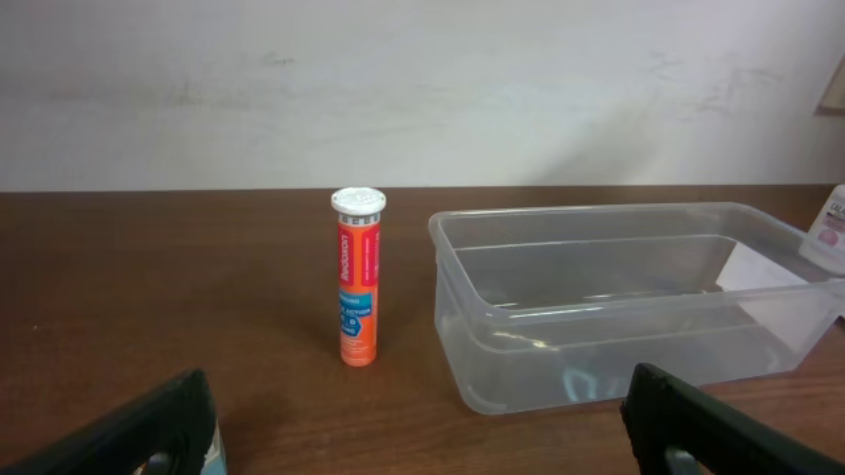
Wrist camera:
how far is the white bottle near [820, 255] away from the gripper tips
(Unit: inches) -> 16 inches
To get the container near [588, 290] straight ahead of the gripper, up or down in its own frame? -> down
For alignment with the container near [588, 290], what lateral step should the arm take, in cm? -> 16 centimetres to the right
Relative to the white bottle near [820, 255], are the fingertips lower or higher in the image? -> lower
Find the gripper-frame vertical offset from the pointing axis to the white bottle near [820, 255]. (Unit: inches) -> 4 inches down
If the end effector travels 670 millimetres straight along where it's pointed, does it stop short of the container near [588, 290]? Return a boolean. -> false
